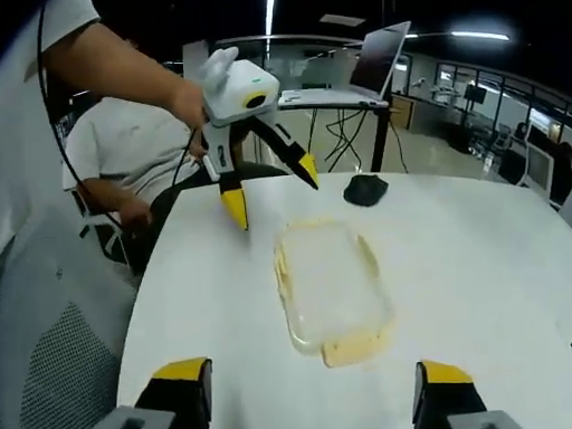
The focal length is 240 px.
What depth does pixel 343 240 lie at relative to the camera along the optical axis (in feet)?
1.008

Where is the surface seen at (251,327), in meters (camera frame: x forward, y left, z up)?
(0.208, 0.035, -0.109)

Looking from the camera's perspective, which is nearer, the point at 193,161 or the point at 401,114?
the point at 193,161

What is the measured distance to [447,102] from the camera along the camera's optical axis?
3319 millimetres

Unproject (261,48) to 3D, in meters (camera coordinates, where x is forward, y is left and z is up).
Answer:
(4.082, 0.601, 3.555)

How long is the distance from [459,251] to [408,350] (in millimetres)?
192

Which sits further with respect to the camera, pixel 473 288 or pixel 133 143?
pixel 133 143

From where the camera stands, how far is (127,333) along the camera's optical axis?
0.197 m

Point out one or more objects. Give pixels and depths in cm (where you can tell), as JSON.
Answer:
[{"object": "container", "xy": [332, 287], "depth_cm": 24.4}, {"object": "open laptop", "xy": [375, 65], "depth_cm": 53.7}, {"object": "mesh chair", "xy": [40, 377]}]

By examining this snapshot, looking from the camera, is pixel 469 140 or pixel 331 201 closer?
pixel 331 201

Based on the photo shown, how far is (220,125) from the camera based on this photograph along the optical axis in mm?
259

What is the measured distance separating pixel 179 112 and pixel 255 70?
4.70 inches

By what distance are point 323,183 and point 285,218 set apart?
0.134 metres

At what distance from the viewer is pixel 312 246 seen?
302mm

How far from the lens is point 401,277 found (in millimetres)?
249

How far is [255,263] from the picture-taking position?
28.2 centimetres

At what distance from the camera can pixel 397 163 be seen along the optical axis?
2240mm

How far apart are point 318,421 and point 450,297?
20.4cm
